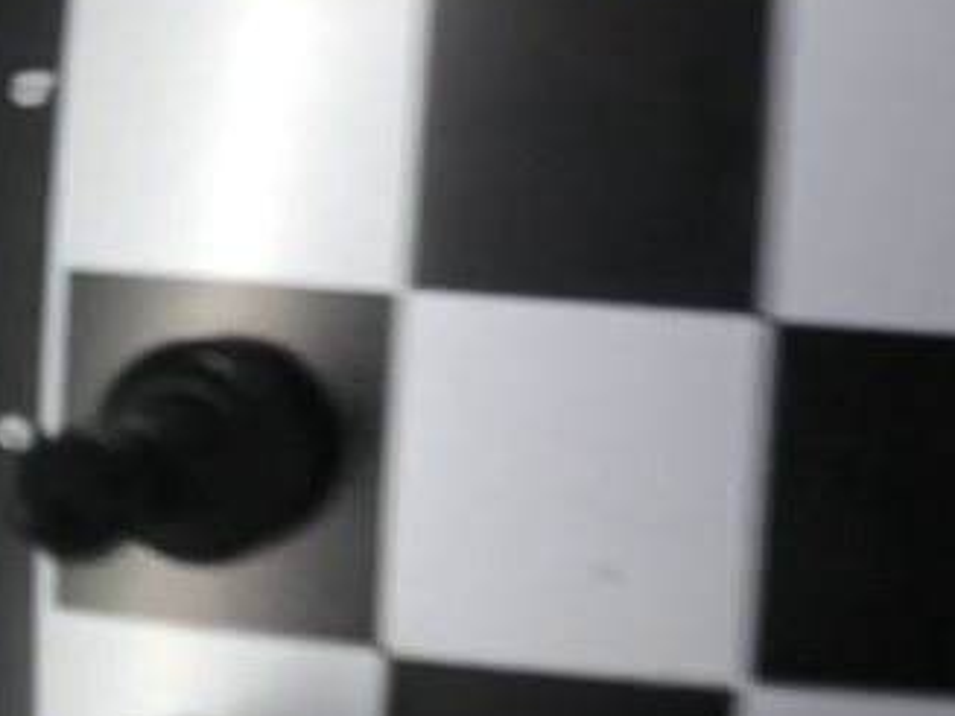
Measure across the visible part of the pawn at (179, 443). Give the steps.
True size ≈ 1.8 cm
Edge pixels: (179, 343), (179, 559)
Size in pixels = 559 - 343 = 216 px
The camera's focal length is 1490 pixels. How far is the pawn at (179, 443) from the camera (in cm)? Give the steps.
Depth = focal length × true size / size in pixels = 1490 × 1.8 / 216 = 12.4 cm
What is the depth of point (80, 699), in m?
0.130
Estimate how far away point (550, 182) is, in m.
0.127
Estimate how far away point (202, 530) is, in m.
0.119
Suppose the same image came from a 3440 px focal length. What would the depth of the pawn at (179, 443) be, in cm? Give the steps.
Depth = focal length × true size / size in pixels = 3440 × 1.8 / 216 = 28.7 cm
